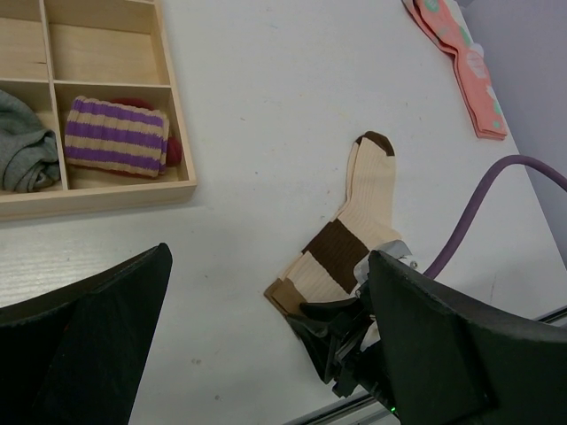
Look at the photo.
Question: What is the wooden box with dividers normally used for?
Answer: It is used to keep small items sorted in separate compartments.

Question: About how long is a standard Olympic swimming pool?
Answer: An Olympic swimming pool is 50 metres long.

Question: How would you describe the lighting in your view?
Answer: Rather dim and soft

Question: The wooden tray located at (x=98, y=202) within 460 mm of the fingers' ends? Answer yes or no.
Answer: Yes

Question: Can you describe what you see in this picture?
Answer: A black gripper is over a cream and brown sock on a white table, with a divided wooden box holding folded fabric items on the left and a coral patterned item at the top right.

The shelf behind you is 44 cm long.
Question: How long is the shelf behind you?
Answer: The shelf behind me is 44 cm long.

